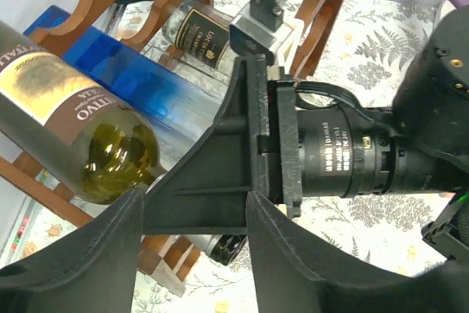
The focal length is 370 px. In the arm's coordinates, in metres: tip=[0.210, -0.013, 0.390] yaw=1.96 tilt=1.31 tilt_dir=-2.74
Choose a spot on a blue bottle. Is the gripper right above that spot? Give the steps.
Blue bottle: at (170, 100)
Where the gripper would land: (210, 287)
Error right in the image ≈ -0.041 m
Error up in the image ≈ 0.185 m
Image right, in the arm's axes = (cos(yaw), sin(yaw)) = (cos(1.96), sin(1.96)) = (-0.379, 0.925)
Image up, in the arm's axes = (-sin(yaw), cos(yaw)) = (-0.925, -0.379)
Move = error right · image right + error up · image up = -0.041 · (-0.379, 0.925) + 0.185 · (-0.925, -0.379) = (-0.156, -0.108) m
New position = tip + move = (0.210, -0.013) + (-0.156, -0.108) = (0.054, -0.121) m
Distance to move = √((-0.156)² + (-0.108)²) = 0.190 m
Lined up (within 0.02 m)? 0.190 ≥ 0.02, so no
